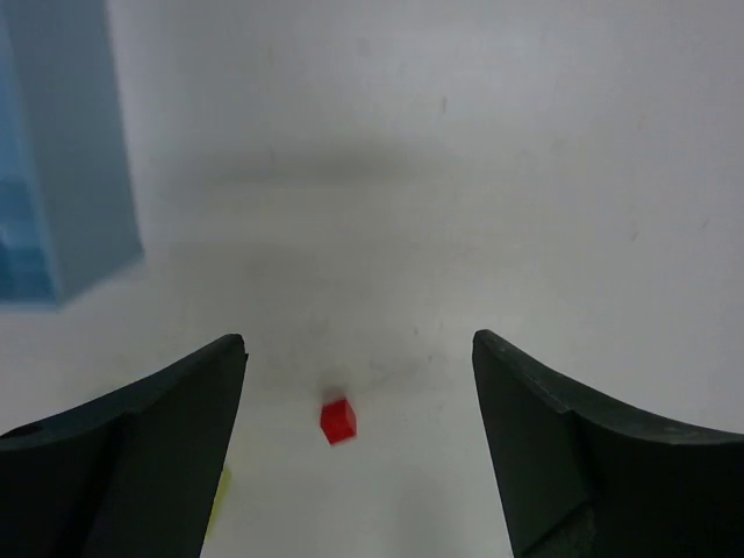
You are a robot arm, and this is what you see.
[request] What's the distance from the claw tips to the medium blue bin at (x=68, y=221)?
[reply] 126 millimetres
